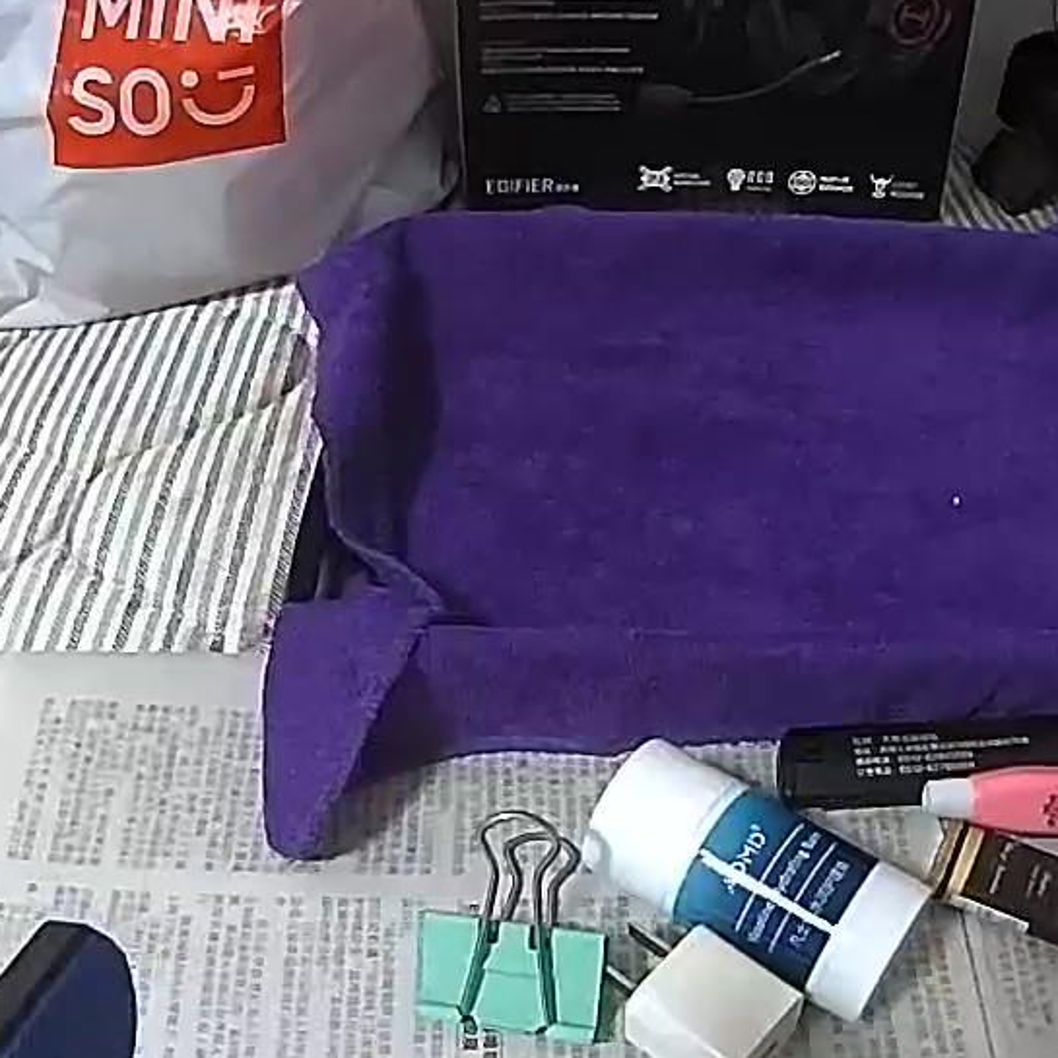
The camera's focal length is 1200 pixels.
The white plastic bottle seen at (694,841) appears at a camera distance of 10.1 inches.
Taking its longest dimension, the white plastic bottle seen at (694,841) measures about 2.9 inches.
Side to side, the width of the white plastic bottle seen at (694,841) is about 1.2 inches.
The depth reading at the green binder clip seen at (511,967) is 10.1 inches.
